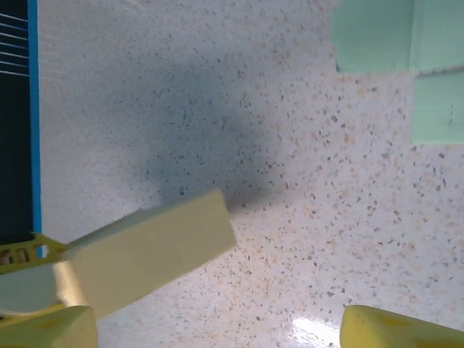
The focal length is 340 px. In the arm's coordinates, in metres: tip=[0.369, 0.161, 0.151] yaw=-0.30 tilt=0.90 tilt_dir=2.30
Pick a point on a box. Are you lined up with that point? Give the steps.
Box: at (154, 249)
Going straight down, the gripper lands at: (406, 249)
Error right in the image: about -0.096 m
Error up in the image: about 0.002 m
Image right, in the arm's axes = (cos(yaw), sin(yaw)) = (cos(-0.30), sin(-0.30)) = (0.955, -0.296)
Image up, in the arm's axes = (-sin(yaw), cos(yaw)) = (0.296, 0.955)
Move = error right * image right + error up * image up = -0.096 * (0.955, -0.296) + 0.002 * (0.296, 0.955) = (-0.091, 0.030) m
New position = tip + move = (0.369, 0.161) + (-0.091, 0.030) = (0.278, 0.191) m
Distance to move = sqrt((-0.091)^2 + 0.030^2) = 0.096 m
Lined up (within 0.02 m)? 0.096 >= 0.02, so no
